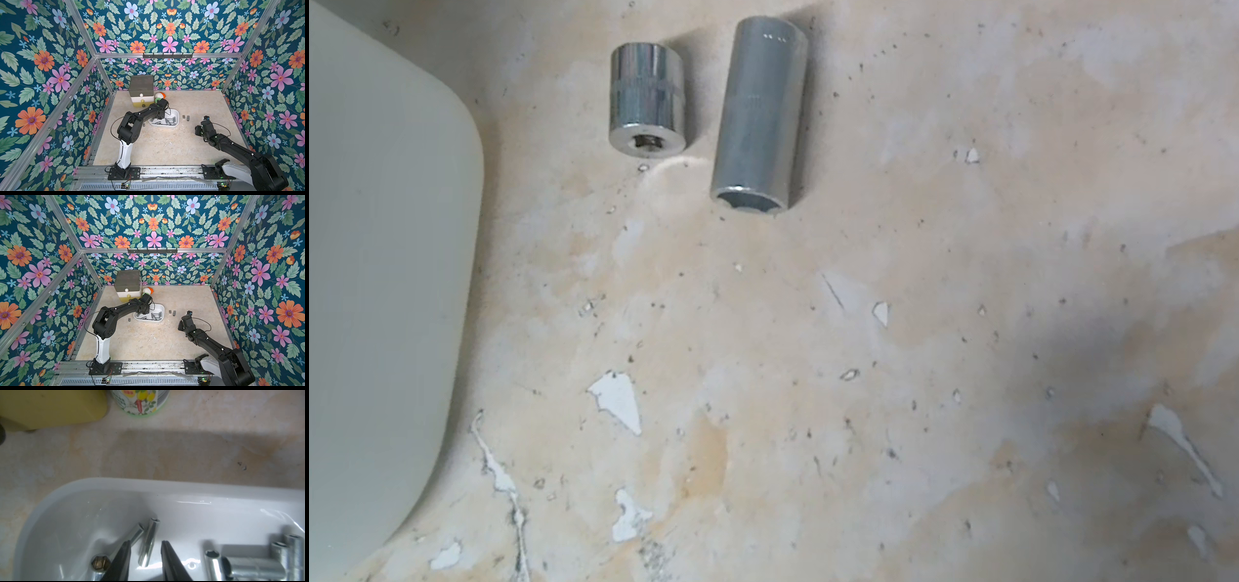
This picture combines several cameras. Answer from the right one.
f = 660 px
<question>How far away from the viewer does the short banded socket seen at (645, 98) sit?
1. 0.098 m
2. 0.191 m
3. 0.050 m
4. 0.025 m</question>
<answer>2.</answer>
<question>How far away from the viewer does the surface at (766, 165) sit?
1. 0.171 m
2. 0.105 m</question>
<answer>1.</answer>
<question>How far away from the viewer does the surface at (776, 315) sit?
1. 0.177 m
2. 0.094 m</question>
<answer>1.</answer>
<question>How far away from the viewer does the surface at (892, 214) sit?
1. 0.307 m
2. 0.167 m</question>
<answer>2.</answer>
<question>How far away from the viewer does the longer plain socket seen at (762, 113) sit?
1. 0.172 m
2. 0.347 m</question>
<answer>1.</answer>
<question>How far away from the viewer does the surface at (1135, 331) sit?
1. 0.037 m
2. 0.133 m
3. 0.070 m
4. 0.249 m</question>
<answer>2.</answer>
